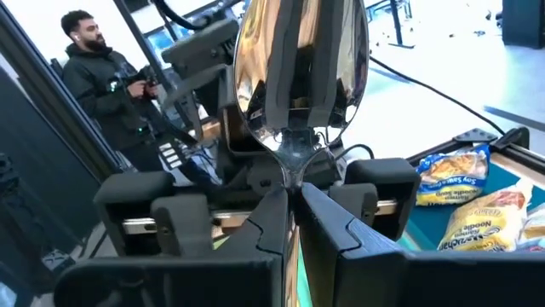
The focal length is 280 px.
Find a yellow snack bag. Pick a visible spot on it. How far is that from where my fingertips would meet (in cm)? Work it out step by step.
Where the fingertips would meet: pixel (297, 199), depth ≈ 10.9 cm
Yellow snack bag: pixel (453, 173), depth ≈ 48.4 cm
Forward = object depth − fingertip depth = 48.4 − 10.9 = 37.5 cm
Right of the fingertips ≈ 31.1 cm
Down from the fingertips ≈ 1.9 cm
Total distance = √(forward² + right² + down²) = √(37.5² + 31.1² + 1.9²) = 48.8 cm
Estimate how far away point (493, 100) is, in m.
2.24
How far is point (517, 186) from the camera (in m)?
0.37
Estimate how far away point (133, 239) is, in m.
0.17
